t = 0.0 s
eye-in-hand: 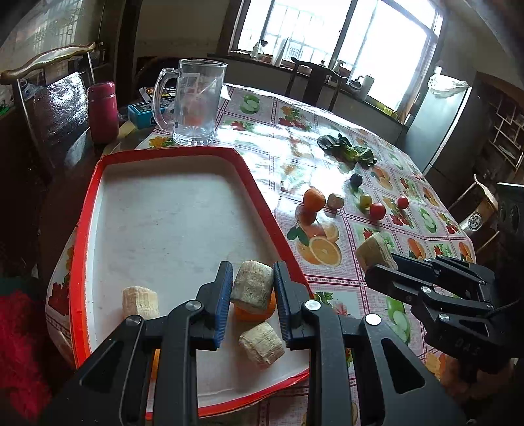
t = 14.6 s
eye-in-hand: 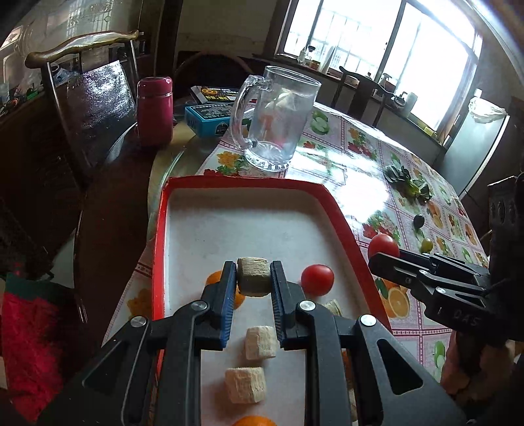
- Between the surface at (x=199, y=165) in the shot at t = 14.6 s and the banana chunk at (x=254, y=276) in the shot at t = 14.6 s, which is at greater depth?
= surface at (x=199, y=165) in the shot at t = 14.6 s
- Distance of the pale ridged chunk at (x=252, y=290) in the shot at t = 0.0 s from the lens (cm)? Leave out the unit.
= 10.4
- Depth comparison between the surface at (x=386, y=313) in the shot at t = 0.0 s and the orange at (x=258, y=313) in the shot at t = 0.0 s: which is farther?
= surface at (x=386, y=313) in the shot at t = 0.0 s
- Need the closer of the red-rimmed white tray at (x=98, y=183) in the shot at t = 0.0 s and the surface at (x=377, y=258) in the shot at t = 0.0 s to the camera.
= surface at (x=377, y=258) in the shot at t = 0.0 s
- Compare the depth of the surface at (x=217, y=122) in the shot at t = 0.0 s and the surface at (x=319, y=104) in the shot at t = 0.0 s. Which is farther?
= surface at (x=319, y=104) in the shot at t = 0.0 s
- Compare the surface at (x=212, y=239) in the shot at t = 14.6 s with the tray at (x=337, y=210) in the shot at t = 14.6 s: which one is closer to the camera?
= surface at (x=212, y=239) in the shot at t = 14.6 s
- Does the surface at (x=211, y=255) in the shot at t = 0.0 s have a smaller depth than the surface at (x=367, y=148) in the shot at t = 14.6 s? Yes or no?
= yes
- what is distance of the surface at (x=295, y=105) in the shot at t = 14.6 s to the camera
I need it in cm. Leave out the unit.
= 23.8
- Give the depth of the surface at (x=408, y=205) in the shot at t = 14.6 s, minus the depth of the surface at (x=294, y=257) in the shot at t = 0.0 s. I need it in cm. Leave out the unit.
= 17.0
